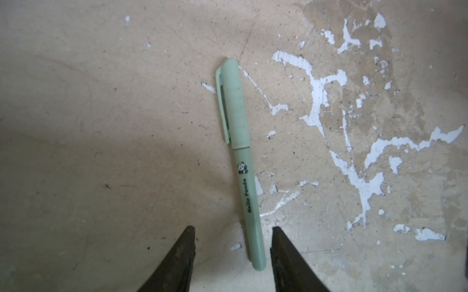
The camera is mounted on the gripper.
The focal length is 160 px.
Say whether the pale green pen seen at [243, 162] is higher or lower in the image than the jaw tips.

higher

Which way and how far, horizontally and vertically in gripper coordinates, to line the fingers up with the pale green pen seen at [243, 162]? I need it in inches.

right 0.3 and up 1.1

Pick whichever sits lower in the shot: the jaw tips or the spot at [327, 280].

the spot at [327, 280]

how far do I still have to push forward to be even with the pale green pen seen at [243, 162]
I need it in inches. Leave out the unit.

1.2

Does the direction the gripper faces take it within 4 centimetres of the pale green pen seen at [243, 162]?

yes

